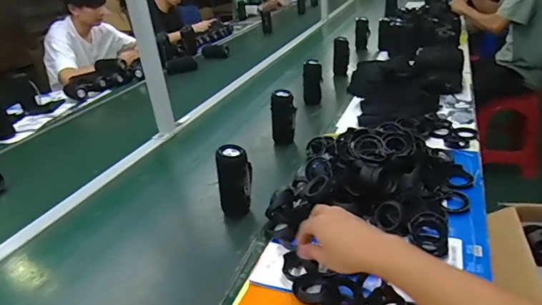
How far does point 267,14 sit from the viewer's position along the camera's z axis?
109.59 inches

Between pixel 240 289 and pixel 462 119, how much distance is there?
83.7 cm

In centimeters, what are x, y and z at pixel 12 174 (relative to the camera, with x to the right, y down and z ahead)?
(-72.6, 6.1, 112.7)

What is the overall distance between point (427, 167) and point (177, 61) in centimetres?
146.7

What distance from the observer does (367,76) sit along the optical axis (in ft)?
4.415

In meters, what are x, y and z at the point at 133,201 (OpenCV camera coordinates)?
(-0.355, 0.126, 1.037)

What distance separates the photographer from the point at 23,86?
176.9 centimetres

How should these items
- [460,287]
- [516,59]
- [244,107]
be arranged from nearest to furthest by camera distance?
[460,287] < [244,107] < [516,59]

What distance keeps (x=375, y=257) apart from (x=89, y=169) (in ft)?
3.371

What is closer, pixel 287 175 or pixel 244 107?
pixel 287 175

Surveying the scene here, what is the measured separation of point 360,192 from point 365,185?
1.8 cm

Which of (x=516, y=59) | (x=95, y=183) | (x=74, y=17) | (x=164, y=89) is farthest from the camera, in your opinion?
(x=74, y=17)

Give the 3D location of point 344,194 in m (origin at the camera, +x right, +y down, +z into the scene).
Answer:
(0.144, 0.082, 0.787)

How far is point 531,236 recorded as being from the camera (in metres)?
0.816

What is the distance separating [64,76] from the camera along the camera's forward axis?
7.049ft

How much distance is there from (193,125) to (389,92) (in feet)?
2.129

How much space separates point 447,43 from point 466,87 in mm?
199

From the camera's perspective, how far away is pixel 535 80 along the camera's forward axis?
213.5 centimetres

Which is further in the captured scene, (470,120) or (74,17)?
(74,17)

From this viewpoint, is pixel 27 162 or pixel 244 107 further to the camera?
pixel 244 107

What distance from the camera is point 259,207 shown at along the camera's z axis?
104.3 cm

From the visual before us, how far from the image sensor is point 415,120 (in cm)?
112.0

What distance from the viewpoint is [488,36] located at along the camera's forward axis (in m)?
2.033
